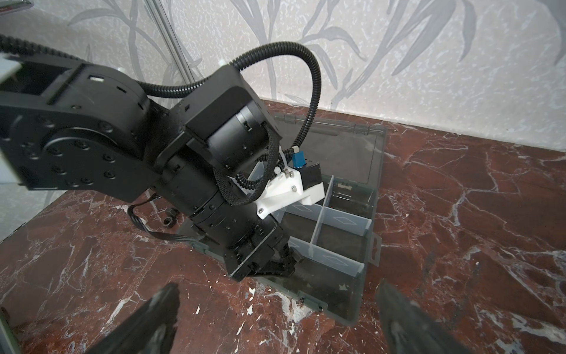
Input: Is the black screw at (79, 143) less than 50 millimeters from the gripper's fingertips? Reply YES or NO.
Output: NO
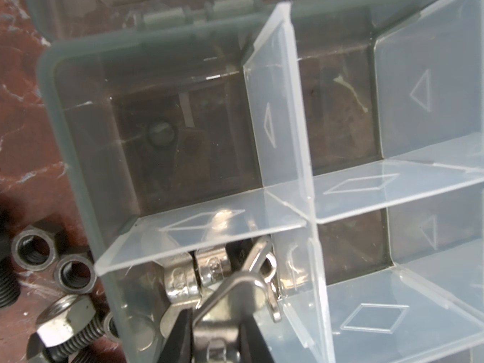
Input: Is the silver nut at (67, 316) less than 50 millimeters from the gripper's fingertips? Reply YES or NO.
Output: NO
